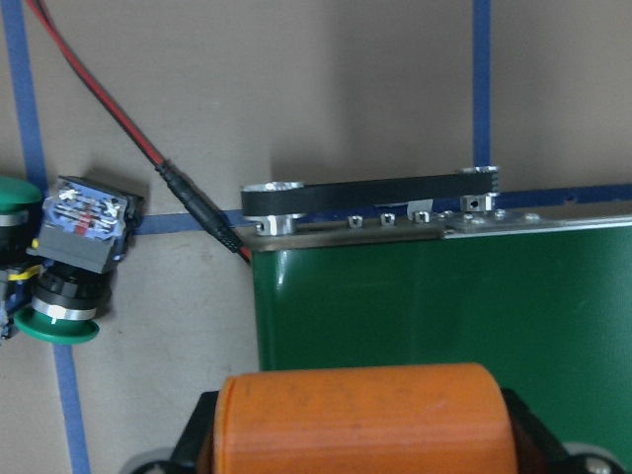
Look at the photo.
The range from the camera to the point at (454, 421) is 12.7 cm.
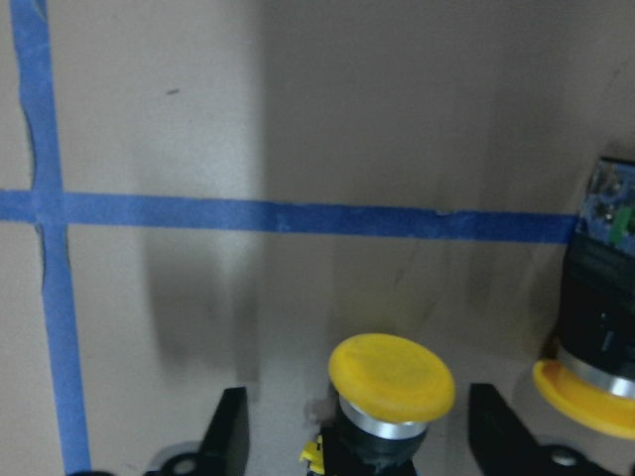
The range from the camera to the point at (432, 202) is 14.7 cm.
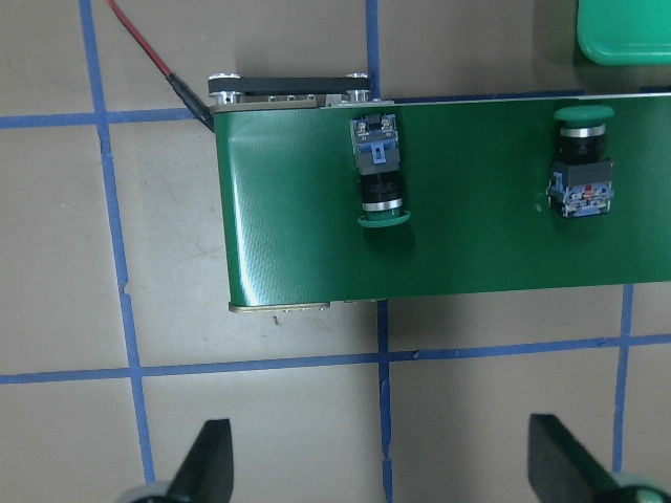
The range from the camera to the point at (26, 239) is 43.9 cm.
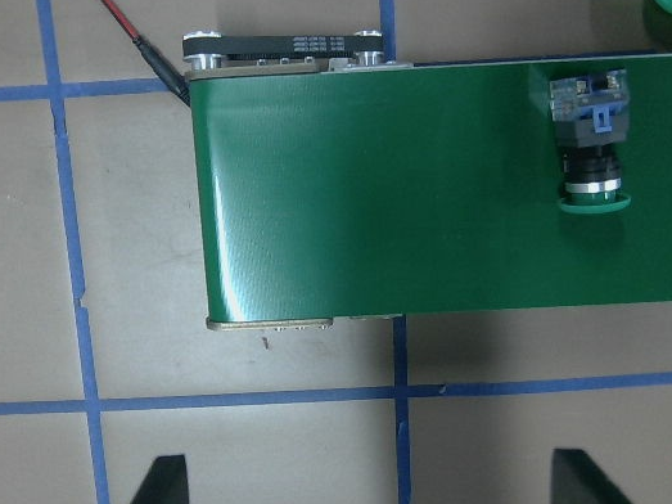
The range from the camera to the point at (405, 486) is 47.4 cm.
